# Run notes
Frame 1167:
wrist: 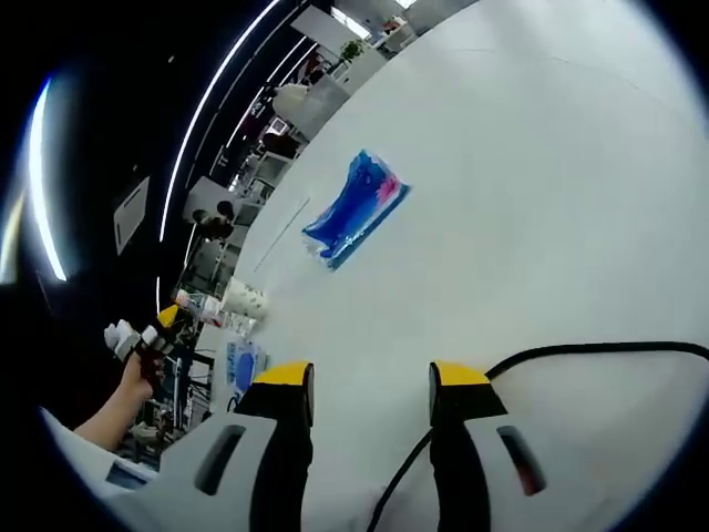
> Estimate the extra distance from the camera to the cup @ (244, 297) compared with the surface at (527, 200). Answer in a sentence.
How much farther the cup @ (244, 297) is than the surface at (527, 200) from the camera: 25.2 cm.
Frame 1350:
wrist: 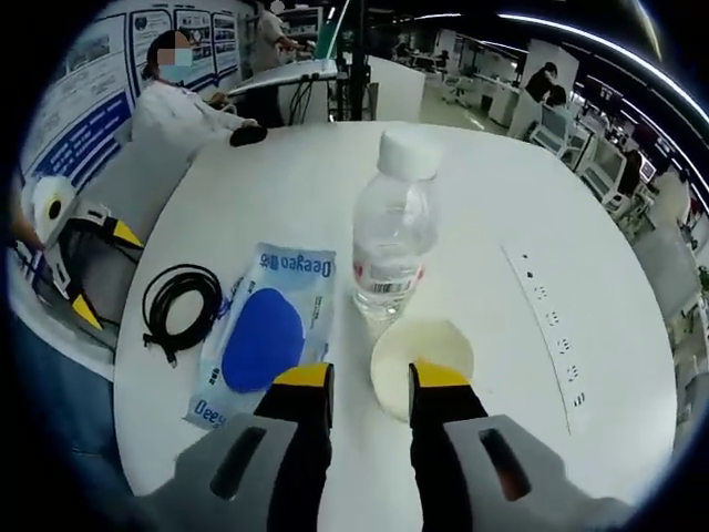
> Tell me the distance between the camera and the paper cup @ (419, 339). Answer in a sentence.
Relative to the camera, the paper cup @ (419, 339) sits at a depth of 13.9 cm.
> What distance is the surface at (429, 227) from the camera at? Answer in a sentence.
Looking through the camera, the surface at (429, 227) is about 13.4 cm away.
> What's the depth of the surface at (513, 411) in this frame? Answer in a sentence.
The surface at (513, 411) lies at roughly 16.5 cm from the camera.
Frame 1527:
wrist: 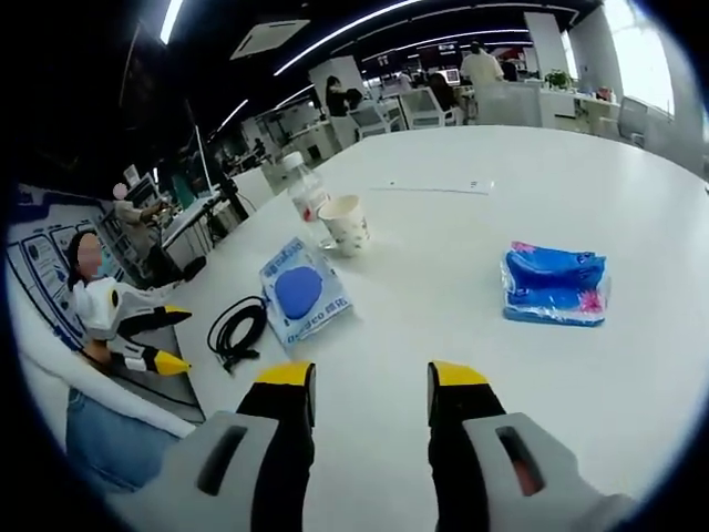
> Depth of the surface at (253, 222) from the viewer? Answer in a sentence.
The distance between the lens and the surface at (253, 222) is 71.2 cm.
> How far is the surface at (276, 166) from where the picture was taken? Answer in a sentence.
The surface at (276, 166) lies at roughly 461.6 cm from the camera.
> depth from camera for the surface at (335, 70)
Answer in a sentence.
The z-distance from the camera to the surface at (335, 70) is 407.8 cm.
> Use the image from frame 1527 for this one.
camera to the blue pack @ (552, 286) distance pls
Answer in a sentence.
The distance from the camera to the blue pack @ (552, 286) comes out to 19.7 cm.
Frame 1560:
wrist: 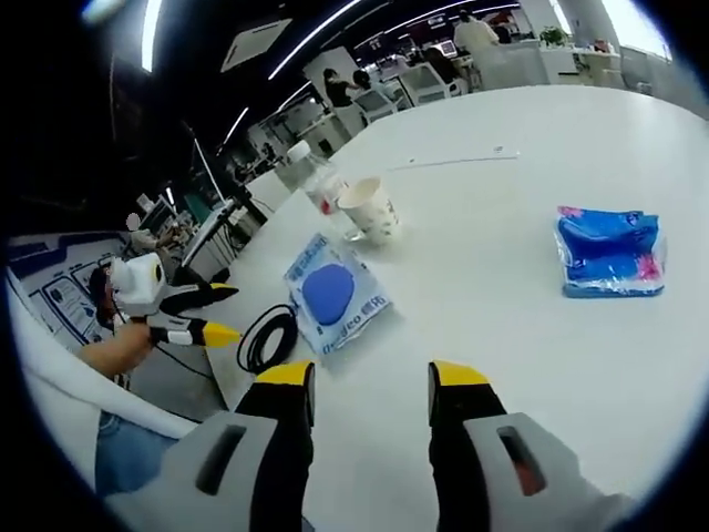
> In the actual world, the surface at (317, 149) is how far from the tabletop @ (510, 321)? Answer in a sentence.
A string stretched from the surface at (317, 149) to the tabletop @ (510, 321) would measure 520.1 cm.
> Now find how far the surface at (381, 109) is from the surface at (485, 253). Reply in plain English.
Straight-line distance, the surface at (485, 253) to the surface at (381, 109): 291.5 cm.
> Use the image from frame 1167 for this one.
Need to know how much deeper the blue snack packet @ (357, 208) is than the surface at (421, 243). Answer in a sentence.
Taking the surface at (421, 243) as the reference, the blue snack packet @ (357, 208) is farther away by 8.1 cm.
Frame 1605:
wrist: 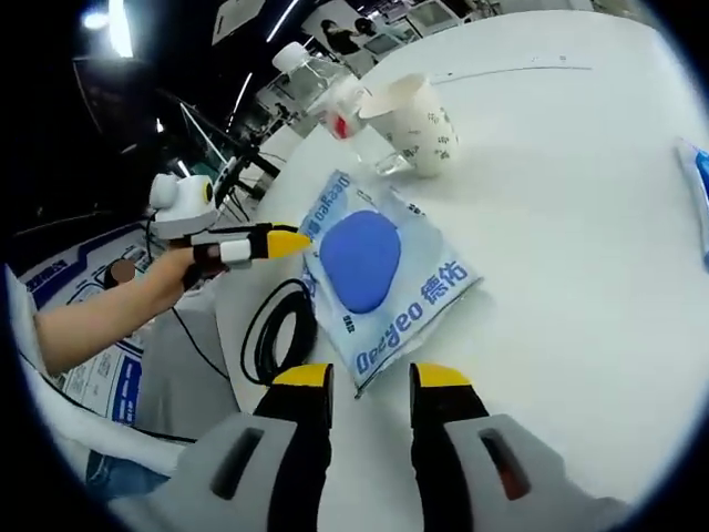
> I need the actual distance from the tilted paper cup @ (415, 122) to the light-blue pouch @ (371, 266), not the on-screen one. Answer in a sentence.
A string stretched from the tilted paper cup @ (415, 122) to the light-blue pouch @ (371, 266) would measure 11.4 cm.
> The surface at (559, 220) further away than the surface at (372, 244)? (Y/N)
N
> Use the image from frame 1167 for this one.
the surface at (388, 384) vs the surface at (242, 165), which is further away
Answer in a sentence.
Of the surface at (388, 384) and the surface at (242, 165), the more distant from the viewpoint is the surface at (242, 165).
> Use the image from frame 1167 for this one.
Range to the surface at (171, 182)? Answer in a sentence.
Seen from the camera, the surface at (171, 182) lies at a depth of 320.6 cm.
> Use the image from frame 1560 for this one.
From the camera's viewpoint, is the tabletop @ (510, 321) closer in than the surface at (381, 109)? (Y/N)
Y
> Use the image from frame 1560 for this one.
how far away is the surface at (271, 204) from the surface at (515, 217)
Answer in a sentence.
distance from the surface at (515, 217) to the surface at (271, 204) is roughly 225.8 cm
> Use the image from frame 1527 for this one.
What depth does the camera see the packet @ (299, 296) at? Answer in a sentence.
Seen from the camera, the packet @ (299, 296) lies at a depth of 32.8 cm.
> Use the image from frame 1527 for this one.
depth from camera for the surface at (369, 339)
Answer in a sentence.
The surface at (369, 339) appears at a camera distance of 25.2 cm.
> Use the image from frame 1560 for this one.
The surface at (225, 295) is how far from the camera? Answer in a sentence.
Judging by eye, the surface at (225, 295) is 31.3 cm from the camera.
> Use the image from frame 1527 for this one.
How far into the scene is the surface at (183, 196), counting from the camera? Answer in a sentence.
Relative to the camera, the surface at (183, 196) sits at a depth of 112.2 cm.
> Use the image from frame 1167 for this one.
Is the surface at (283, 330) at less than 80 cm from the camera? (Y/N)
Y
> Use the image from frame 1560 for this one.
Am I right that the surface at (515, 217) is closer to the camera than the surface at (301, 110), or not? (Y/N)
Y
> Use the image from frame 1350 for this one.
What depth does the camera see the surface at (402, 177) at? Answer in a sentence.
The distance between the lens and the surface at (402, 177) is 11.0 cm.
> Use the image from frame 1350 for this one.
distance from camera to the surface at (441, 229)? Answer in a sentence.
The camera sees the surface at (441, 229) at a depth of 31.0 cm.
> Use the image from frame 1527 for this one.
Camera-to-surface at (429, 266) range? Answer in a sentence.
The depth of the surface at (429, 266) is 30.4 cm.
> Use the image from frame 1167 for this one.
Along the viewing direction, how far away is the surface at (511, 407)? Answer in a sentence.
The distance from the camera to the surface at (511, 407) comes out to 9.0 cm.
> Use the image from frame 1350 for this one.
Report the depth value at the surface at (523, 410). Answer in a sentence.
In camera coordinates, the surface at (523, 410) has a depth of 16.4 cm.
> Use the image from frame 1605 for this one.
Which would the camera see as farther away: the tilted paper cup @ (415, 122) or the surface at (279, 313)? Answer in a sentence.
Of the tilted paper cup @ (415, 122) and the surface at (279, 313), the camera is farther from the surface at (279, 313).
